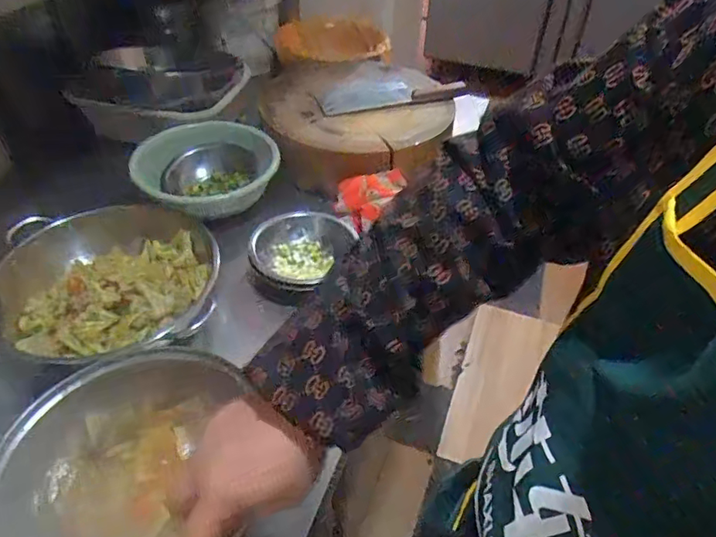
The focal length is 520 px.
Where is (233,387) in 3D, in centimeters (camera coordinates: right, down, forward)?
(-15.2, 14.5, 64.8)

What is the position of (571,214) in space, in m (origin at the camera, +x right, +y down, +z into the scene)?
(0.138, -0.035, 0.336)

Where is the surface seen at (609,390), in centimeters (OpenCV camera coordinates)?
(12.0, 5.8, 24.8)

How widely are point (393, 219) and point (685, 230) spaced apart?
0.188 metres

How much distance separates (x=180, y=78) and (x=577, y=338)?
0.926 meters

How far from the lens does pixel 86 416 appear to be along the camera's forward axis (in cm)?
59.9

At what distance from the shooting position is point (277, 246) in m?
0.856

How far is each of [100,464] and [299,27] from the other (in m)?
1.083

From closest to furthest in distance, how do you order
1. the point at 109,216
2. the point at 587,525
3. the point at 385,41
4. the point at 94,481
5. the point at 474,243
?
the point at 587,525
the point at 474,243
the point at 94,481
the point at 109,216
the point at 385,41

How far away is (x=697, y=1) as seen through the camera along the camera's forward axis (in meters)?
0.265

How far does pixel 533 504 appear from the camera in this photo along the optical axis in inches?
10.87

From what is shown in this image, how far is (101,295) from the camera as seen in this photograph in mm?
700

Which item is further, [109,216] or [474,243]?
[109,216]

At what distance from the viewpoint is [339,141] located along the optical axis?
987 millimetres

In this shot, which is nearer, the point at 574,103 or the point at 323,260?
the point at 574,103

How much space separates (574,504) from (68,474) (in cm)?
52.8

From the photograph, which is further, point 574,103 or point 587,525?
point 574,103

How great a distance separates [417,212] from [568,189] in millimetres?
99

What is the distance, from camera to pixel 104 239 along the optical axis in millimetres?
832

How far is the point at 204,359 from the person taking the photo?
62.6cm

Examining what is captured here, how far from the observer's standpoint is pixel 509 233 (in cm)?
35.4

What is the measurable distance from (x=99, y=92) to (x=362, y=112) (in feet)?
1.644

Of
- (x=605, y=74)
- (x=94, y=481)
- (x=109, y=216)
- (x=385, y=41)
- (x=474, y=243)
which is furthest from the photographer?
(x=385, y=41)
